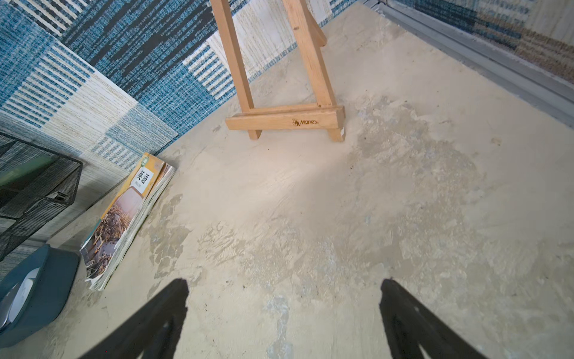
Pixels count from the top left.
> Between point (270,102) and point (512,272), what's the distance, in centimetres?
38 cm
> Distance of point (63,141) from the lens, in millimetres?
496 mm
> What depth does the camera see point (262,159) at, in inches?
13 in
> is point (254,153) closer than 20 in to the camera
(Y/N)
Y
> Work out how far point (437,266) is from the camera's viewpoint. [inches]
7 in
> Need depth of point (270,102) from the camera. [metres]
0.40 m
